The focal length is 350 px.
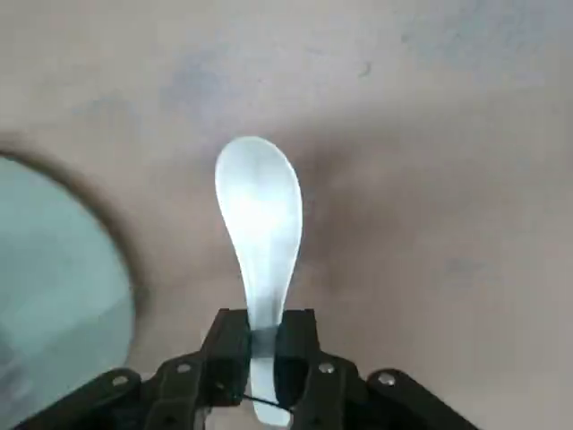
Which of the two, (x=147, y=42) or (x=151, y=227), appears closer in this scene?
(x=147, y=42)

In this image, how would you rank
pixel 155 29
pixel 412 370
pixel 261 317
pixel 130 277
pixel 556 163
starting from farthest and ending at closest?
1. pixel 412 370
2. pixel 130 277
3. pixel 556 163
4. pixel 155 29
5. pixel 261 317

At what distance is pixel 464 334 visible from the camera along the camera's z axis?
0.318 meters

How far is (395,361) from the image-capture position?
0.328 meters

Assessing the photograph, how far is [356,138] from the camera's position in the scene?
0.878 ft

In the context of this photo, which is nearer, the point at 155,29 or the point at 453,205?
the point at 155,29

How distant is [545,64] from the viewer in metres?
0.249

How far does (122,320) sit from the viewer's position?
272 millimetres

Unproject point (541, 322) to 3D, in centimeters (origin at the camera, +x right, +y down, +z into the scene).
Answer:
(22.9, 9.4, 31.2)

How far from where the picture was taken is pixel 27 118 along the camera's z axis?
0.269m

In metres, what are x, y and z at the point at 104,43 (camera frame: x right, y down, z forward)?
(-0.136, -0.129, 0.251)

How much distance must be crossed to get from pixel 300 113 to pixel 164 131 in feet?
0.351

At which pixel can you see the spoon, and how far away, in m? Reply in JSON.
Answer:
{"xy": [259, 220], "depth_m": 0.142}

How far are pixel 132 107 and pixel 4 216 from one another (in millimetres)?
114

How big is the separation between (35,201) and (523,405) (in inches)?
18.14

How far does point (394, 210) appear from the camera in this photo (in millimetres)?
284

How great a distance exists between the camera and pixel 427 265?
0.298 m

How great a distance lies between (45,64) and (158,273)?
184mm
